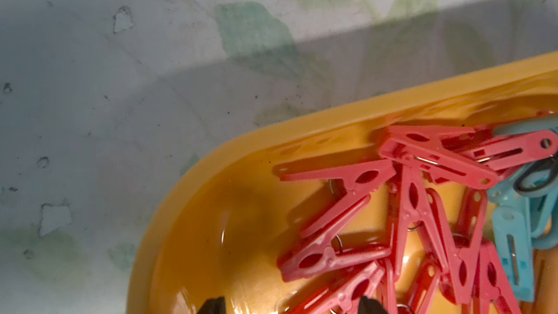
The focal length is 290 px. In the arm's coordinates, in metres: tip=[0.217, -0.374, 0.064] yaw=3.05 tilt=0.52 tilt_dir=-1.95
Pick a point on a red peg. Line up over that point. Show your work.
Red peg: pixel (364, 178)
Going straight down, the gripper lands at: (276, 248)
Error right in the image ~ 0.042 m
Error up in the image ~ 0.033 m
Image right, in the arm's axes = (cos(yaw), sin(yaw)) = (cos(3.05), sin(3.05)) = (-0.996, 0.091)
Image up, in the arm's axes = (-sin(yaw), cos(yaw)) = (-0.091, -0.996)
Move = error right * image right + error up * image up = 0.042 * (-0.996, 0.091) + 0.033 * (-0.091, -0.996) = (-0.045, -0.029) m
New position = tip + move = (0.217, -0.374) + (-0.045, -0.029) = (0.172, -0.403) m
Length of the move = sqrt((-0.045)**2 + (-0.029)**2) = 0.054 m
Already lined up (within 0.02 m)? 0.054 >= 0.02, so no
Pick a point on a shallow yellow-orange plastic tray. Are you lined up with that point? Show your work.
Shallow yellow-orange plastic tray: pixel (219, 234)
Going straight down, the gripper lands at: (276, 248)
Error right in the image ~ -0.028 m
Error up in the image ~ 0.007 m
Image right, in the arm's axes = (cos(yaw), sin(yaw)) = (cos(3.05), sin(3.05)) = (-0.996, 0.091)
Image up, in the arm's axes = (-sin(yaw), cos(yaw)) = (-0.091, -0.996)
Move = error right * image right + error up * image up = -0.028 * (-0.996, 0.091) + 0.007 * (-0.091, -0.996) = (0.027, -0.010) m
New position = tip + move = (0.217, -0.374) + (0.027, -0.010) = (0.244, -0.384) m
Length of the move = sqrt(0.027**2 + (-0.010)**2) = 0.029 m
Lined up (within 0.02 m)? 0.029 >= 0.02, so no
